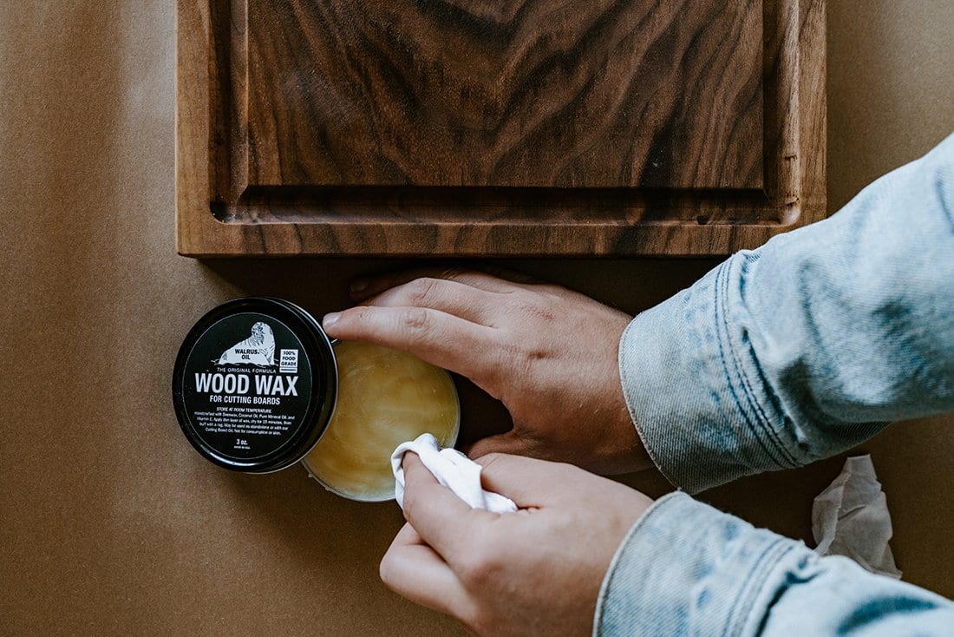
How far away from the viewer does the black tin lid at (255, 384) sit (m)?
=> The black tin lid at (255, 384) sits about 0.420 m away.
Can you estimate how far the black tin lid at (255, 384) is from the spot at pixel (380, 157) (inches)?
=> Straight line: 4.5 in.
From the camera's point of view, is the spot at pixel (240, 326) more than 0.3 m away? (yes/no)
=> yes
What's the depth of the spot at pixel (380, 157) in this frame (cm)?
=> I'd say 41.5 cm.
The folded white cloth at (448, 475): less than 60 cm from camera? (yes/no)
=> yes
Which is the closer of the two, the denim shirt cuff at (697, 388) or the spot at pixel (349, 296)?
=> The denim shirt cuff at (697, 388) is in front.
